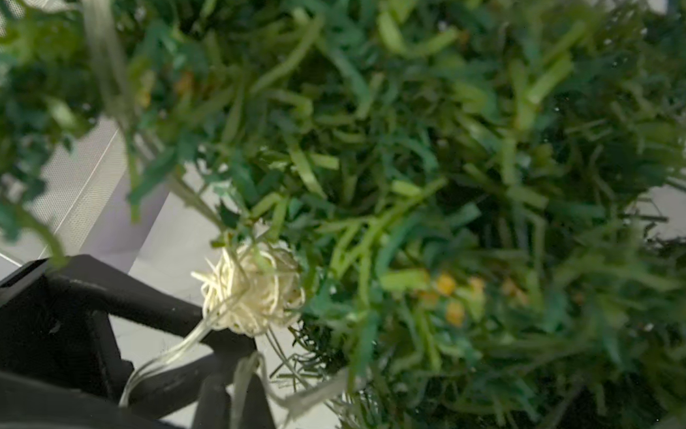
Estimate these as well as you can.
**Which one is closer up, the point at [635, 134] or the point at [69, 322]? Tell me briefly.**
The nearer one is the point at [635, 134].

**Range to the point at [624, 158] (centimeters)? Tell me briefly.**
Around 12.8 cm.

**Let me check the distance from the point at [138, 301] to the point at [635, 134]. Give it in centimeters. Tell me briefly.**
About 14.9 cm.

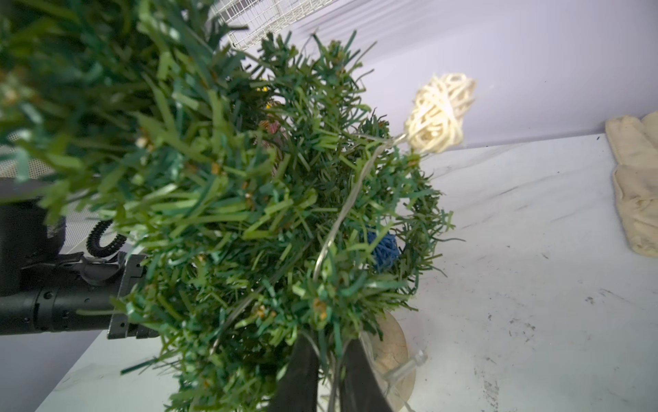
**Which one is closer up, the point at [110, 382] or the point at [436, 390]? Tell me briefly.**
The nearer one is the point at [436, 390].

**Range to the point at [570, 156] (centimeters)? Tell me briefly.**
Around 36.1 cm.

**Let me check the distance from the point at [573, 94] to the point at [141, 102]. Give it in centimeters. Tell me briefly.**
About 56.9 cm.

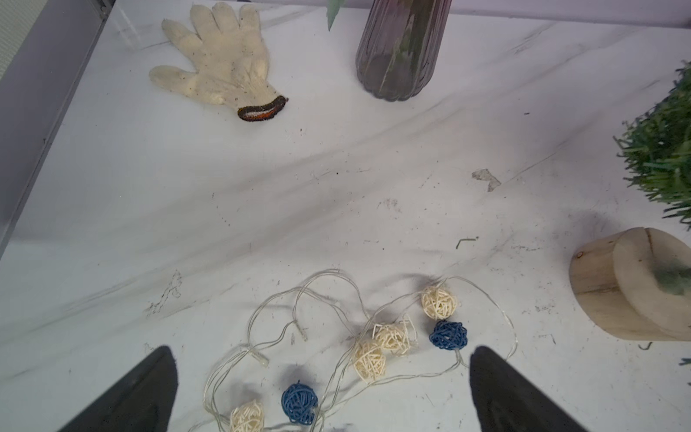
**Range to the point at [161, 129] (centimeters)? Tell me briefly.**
Around 34.0 cm.

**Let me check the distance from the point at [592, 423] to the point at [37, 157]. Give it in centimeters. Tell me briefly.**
About 64.8 cm.

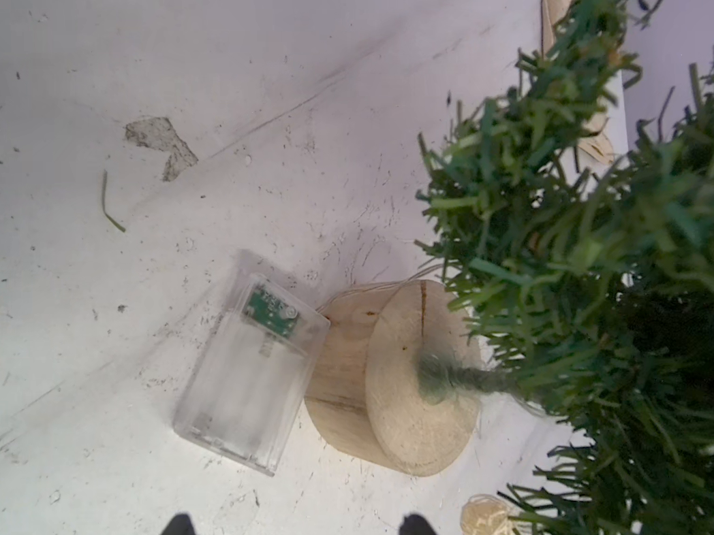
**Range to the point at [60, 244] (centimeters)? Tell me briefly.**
Around 17.4 cm.

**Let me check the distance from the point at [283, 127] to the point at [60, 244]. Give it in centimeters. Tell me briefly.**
About 12.9 cm.

